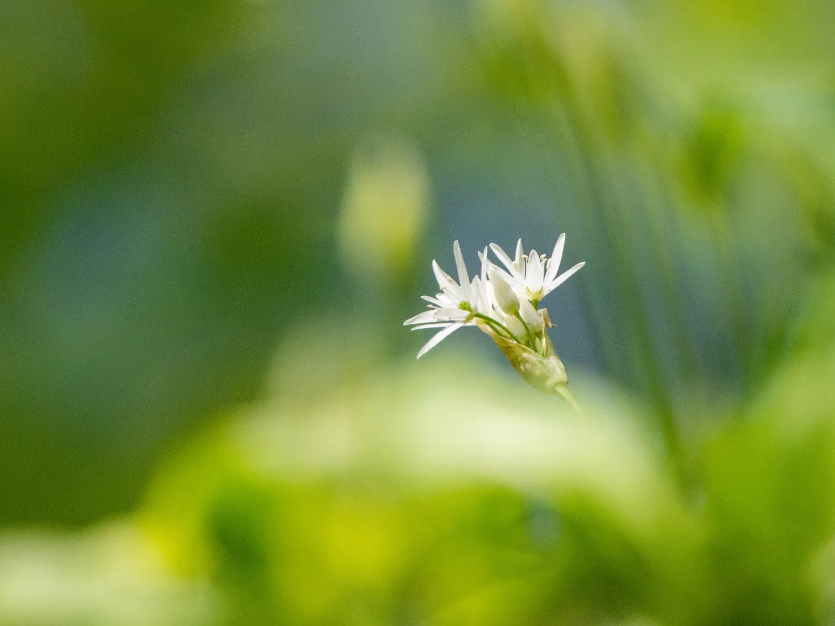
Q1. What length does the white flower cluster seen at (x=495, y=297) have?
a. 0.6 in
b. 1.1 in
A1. b.

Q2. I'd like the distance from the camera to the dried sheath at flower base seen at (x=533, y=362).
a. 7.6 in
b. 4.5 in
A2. a.

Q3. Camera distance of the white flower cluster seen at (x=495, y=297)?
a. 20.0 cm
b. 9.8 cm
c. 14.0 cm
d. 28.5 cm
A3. a.

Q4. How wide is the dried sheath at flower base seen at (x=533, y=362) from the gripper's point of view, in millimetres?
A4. 7 mm

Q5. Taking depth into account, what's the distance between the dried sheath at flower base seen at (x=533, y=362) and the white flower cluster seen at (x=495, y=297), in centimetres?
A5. 1.3 cm

